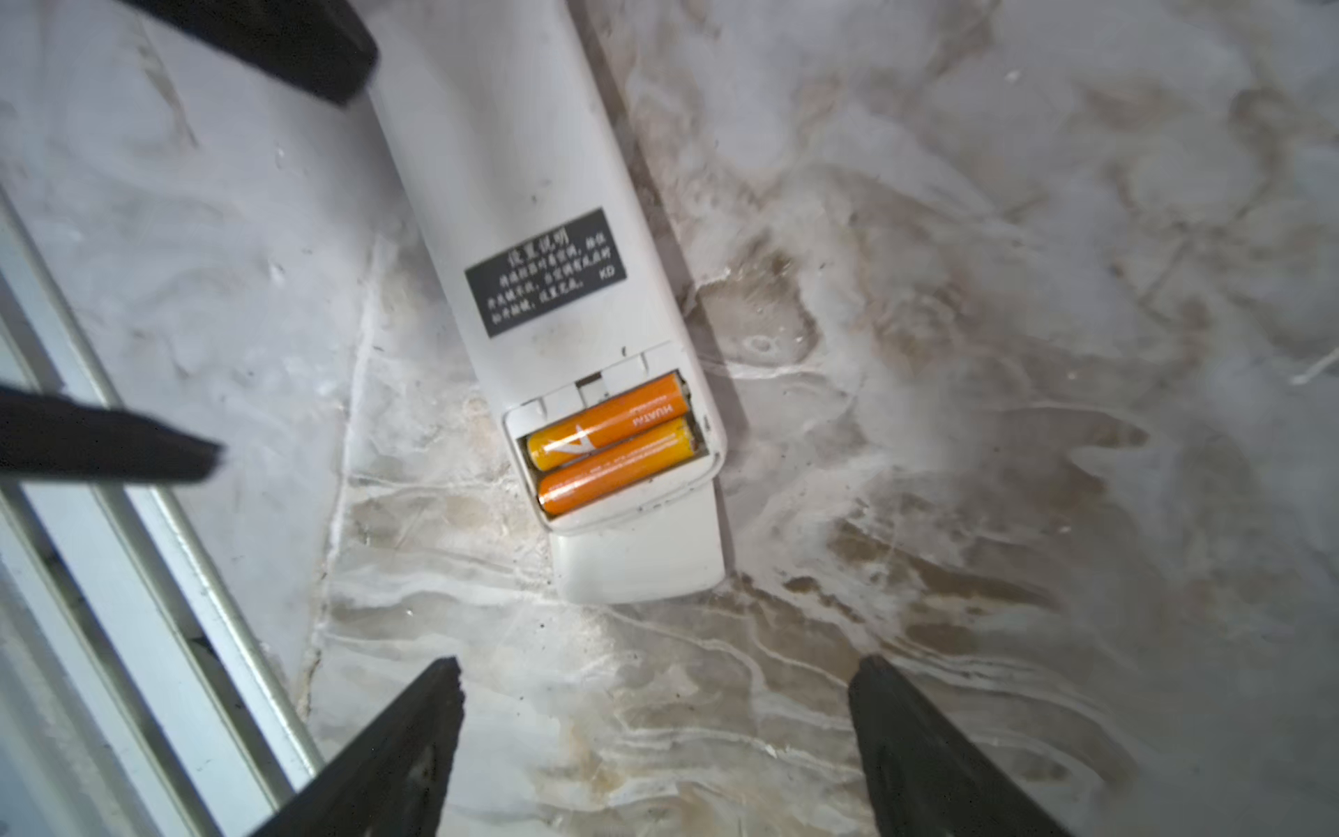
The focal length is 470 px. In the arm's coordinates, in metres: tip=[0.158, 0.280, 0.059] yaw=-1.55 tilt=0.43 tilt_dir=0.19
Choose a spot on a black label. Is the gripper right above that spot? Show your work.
Black label: at (565, 263)
Where the gripper would land: (664, 593)
Error right in the image ~ -0.023 m
Error up in the image ~ 0.085 m
Image right, in the arm's axes = (cos(yaw), sin(yaw)) = (cos(-1.55), sin(-1.55)) = (0.021, -1.000)
Image up, in the arm's axes = (-sin(yaw), cos(yaw)) = (1.000, 0.021)
Move = error right * image right + error up * image up = -0.023 * (0.021, -1.000) + 0.085 * (1.000, 0.021) = (0.085, 0.025) m
Target = tip + move = (0.158, 0.280) + (0.085, 0.025) = (0.243, 0.305) m
Length of the move = sqrt(0.085**2 + 0.025**2) = 0.089 m
Lined up (within 0.02 m)? 0.089 >= 0.02, so no
